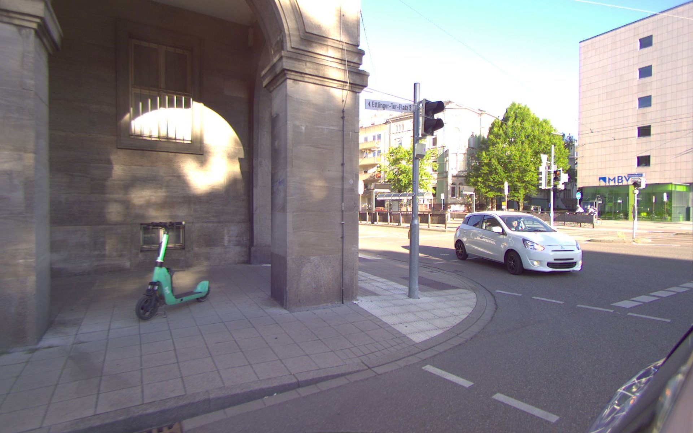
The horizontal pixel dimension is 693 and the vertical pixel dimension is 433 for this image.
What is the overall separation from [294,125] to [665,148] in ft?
166

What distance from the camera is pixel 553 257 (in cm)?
817

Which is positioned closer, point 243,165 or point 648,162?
point 243,165

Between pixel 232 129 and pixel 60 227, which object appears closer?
pixel 60 227

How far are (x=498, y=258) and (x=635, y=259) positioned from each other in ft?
14.1

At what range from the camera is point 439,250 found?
12.9 meters

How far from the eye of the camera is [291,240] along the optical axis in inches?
198

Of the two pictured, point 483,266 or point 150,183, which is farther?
point 483,266

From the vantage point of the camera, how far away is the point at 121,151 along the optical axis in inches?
272

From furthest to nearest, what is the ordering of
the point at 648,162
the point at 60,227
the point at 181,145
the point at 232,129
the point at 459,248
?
the point at 648,162 → the point at 459,248 → the point at 232,129 → the point at 181,145 → the point at 60,227

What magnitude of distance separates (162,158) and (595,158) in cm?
5294

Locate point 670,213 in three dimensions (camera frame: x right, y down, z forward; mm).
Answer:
(39575, 62, 43108)

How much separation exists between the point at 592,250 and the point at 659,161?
39.6 m

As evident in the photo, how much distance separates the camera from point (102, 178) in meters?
6.78

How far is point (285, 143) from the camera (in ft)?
16.6

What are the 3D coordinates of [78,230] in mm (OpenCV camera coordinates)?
(-4847, 312, 6582)

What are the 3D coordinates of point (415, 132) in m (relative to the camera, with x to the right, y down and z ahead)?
(1.23, -1.29, 5.98)

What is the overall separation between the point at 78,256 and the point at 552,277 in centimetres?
973

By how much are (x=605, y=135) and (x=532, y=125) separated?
8.69 meters

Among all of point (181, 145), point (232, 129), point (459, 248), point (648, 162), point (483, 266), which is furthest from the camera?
point (648, 162)

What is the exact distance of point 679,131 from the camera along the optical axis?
127 feet

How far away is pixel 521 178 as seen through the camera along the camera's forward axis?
5099cm

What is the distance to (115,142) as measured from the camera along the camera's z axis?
6864 mm
